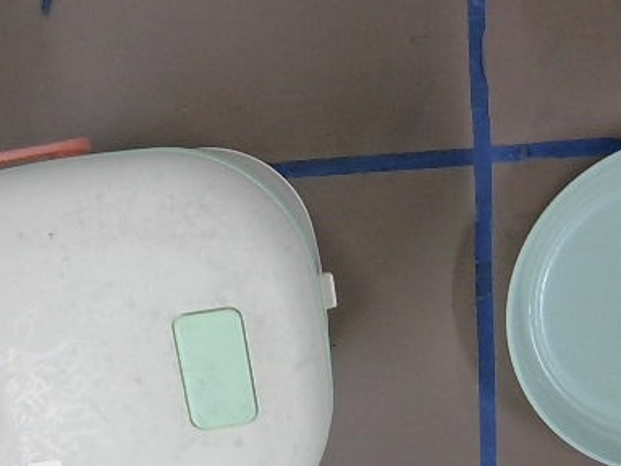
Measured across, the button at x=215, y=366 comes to 0.027 m.
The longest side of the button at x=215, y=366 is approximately 0.045 m.
